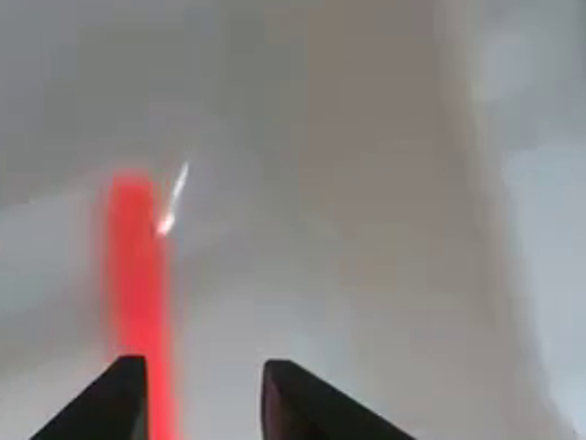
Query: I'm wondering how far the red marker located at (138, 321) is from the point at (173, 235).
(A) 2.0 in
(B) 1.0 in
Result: B
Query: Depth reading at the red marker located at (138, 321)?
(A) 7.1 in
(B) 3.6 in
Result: A
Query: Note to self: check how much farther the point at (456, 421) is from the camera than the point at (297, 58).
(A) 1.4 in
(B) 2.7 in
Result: A
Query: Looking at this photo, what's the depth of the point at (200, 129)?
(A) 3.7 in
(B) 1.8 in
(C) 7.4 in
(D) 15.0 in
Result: C
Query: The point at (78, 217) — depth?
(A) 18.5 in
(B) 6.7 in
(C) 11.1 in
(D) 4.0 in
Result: B
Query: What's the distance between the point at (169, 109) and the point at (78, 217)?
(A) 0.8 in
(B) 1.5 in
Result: B
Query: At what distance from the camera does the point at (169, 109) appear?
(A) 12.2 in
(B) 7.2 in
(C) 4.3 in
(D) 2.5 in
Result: B
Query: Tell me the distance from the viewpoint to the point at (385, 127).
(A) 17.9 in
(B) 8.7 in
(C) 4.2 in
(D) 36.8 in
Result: B
